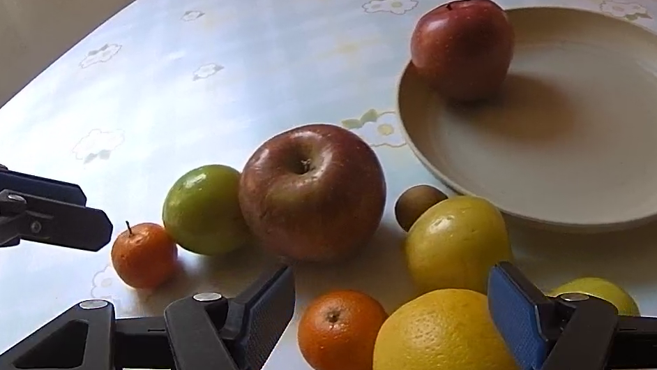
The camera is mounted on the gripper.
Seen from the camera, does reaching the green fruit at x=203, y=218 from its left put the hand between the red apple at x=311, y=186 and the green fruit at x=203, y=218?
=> no
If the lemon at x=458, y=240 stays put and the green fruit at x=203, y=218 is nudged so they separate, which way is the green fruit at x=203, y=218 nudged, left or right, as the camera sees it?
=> left
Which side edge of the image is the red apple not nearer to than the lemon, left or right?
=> right
